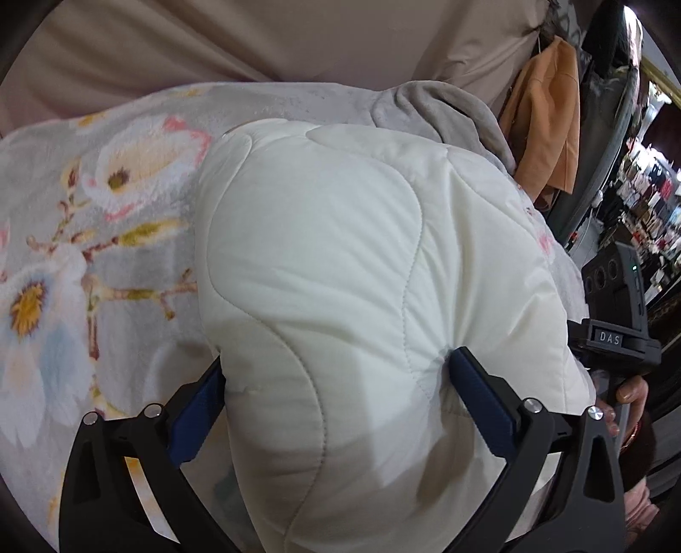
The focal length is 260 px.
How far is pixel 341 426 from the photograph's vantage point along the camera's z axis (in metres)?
0.082

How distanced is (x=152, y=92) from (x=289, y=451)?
56.3 cm

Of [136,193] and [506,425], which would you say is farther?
[136,193]

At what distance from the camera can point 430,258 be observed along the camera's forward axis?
0.118 metres

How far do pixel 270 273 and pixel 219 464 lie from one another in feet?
0.434

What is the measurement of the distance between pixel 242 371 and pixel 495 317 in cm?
11.9

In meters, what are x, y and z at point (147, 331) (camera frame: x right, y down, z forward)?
(-0.143, 0.040, 0.155)

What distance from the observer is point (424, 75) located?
0.474m

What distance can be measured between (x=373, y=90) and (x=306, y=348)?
25.01 inches

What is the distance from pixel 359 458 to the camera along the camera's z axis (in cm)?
7.9

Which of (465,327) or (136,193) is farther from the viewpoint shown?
(136,193)

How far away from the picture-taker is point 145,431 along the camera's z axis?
0.052 metres

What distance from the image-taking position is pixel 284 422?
0.084 metres

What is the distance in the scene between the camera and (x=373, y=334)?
0.318ft

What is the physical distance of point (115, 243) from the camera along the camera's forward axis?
0.183 metres

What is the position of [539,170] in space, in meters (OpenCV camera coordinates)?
(0.533, -0.287, 0.505)

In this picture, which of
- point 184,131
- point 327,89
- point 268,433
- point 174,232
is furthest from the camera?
point 327,89
